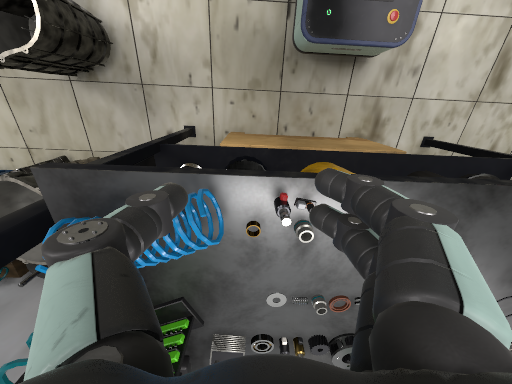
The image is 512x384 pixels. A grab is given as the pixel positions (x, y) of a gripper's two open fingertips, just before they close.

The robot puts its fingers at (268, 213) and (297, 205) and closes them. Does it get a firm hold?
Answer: Yes

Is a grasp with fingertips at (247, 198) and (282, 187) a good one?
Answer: No

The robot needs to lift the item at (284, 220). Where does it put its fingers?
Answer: [[272, 212], [293, 206]]

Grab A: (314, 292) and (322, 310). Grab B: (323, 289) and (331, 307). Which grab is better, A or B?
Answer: A

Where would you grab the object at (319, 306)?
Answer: [[308, 303], [328, 298]]

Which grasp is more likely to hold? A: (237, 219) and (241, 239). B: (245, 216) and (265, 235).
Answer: B

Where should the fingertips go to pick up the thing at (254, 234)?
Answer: [[241, 227], [265, 227]]

